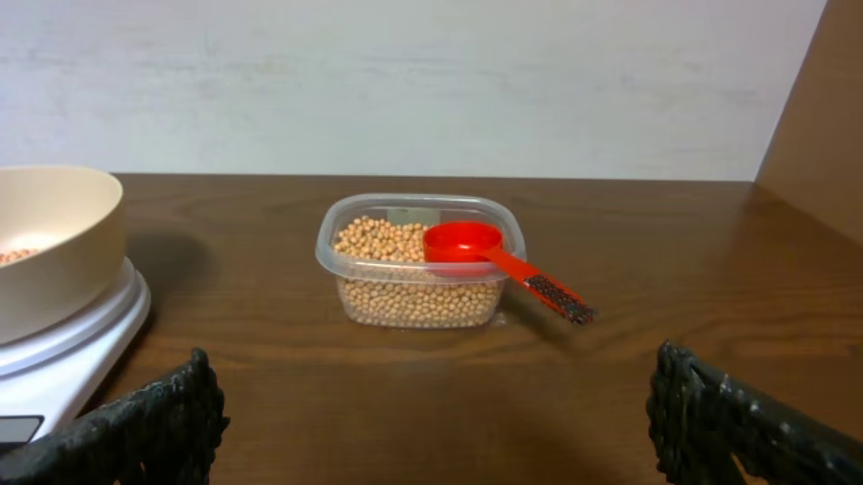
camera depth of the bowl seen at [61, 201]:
347mm.
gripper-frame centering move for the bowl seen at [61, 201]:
295mm left; 45mm down.
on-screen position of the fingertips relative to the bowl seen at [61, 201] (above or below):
Below.
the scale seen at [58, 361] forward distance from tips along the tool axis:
148mm.
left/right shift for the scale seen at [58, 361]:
239mm left.
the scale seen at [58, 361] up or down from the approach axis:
Down.
